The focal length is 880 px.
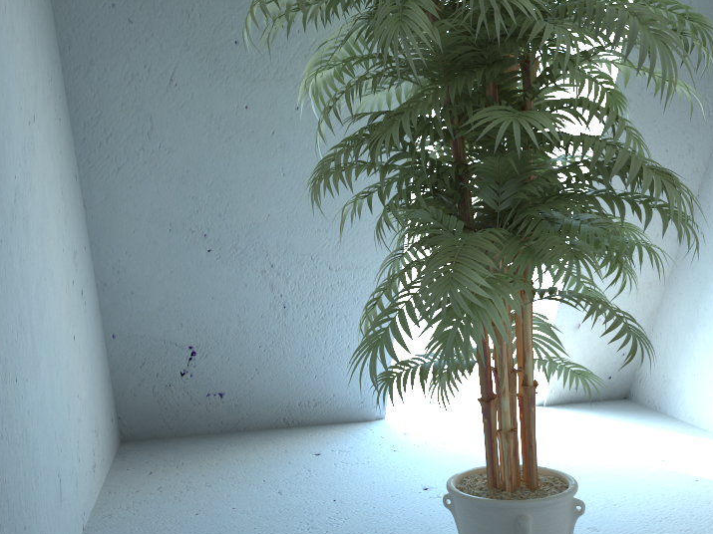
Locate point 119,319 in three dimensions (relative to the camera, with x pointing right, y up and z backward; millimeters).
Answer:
(-879, -193, -3255)

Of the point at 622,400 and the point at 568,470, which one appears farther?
the point at 622,400

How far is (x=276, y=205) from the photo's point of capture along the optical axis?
3.05 meters

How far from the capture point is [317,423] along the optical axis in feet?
12.5

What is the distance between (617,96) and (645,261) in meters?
1.54

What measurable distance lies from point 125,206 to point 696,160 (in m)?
2.04

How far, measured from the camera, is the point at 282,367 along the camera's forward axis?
3.55 meters

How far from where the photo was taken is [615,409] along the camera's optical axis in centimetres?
381

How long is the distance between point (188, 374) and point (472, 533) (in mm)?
1814

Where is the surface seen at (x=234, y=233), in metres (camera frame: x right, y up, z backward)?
(-0.43, 0.12, -3.10)

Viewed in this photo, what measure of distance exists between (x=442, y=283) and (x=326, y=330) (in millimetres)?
1954

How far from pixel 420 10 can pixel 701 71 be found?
1.75 m

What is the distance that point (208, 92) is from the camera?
273 centimetres

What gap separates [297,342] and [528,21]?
6.88 ft

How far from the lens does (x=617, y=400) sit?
3989 millimetres

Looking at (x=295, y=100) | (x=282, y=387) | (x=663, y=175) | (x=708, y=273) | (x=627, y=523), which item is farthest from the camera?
(x=282, y=387)

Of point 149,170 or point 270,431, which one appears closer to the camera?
point 149,170

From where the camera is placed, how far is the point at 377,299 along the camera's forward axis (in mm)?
2127

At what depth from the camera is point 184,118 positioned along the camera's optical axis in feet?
9.11

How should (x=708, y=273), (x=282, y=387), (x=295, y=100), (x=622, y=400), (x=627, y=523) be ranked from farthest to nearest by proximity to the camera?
(x=622, y=400) → (x=282, y=387) → (x=708, y=273) → (x=295, y=100) → (x=627, y=523)

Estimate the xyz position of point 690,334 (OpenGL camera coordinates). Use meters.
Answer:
(1.28, -0.26, -3.46)

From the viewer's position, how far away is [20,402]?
1.84 metres

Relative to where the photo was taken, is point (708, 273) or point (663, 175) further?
point (708, 273)
